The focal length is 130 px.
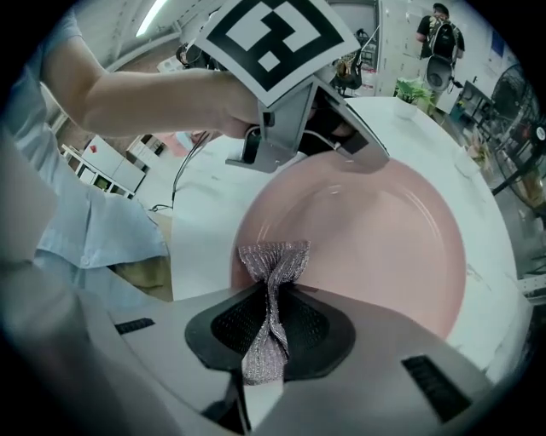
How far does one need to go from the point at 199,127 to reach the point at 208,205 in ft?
0.377

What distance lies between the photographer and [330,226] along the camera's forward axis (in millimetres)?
134

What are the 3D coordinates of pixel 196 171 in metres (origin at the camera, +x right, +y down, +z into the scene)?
(-0.155, -0.094, 0.224)

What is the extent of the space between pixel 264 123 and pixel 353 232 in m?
0.133

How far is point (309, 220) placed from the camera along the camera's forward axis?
14.1cm

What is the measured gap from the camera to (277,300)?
10.2 cm

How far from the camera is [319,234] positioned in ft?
0.439

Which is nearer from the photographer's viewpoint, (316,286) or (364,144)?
(364,144)

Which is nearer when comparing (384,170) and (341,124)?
(341,124)

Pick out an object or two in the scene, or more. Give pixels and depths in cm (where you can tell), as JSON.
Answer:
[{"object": "plate", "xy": [375, 229], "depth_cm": 12.1}, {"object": "silvery mesh scrubber", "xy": [275, 266]}]

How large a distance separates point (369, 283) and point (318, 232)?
0.076 meters

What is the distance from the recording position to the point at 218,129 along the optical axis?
0.310ft

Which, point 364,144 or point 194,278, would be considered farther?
point 194,278

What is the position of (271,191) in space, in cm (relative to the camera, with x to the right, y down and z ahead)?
(-0.3, -2.8, 13.0)

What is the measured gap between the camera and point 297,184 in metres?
0.135

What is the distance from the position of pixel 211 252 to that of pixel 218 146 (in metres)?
0.218

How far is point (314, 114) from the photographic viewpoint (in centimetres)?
7.9

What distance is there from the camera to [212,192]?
190 millimetres
